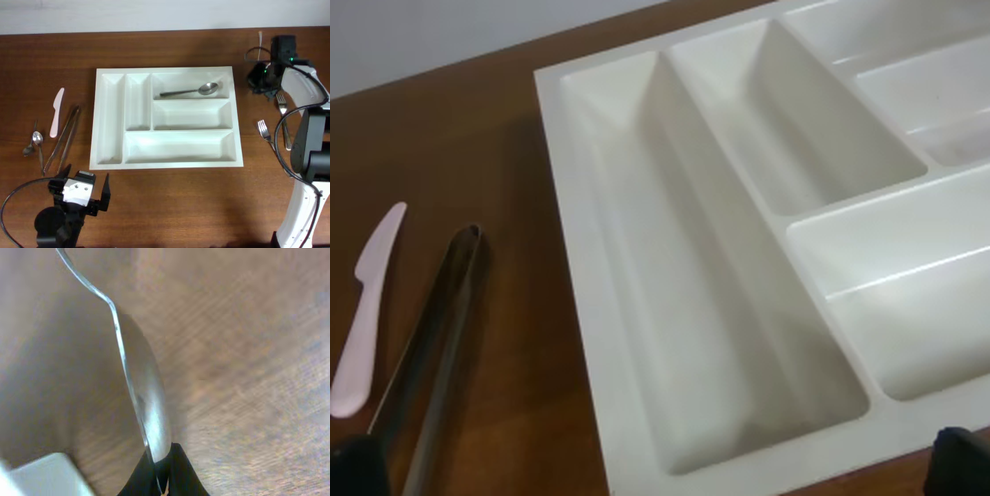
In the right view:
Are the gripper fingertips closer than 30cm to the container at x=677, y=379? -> yes
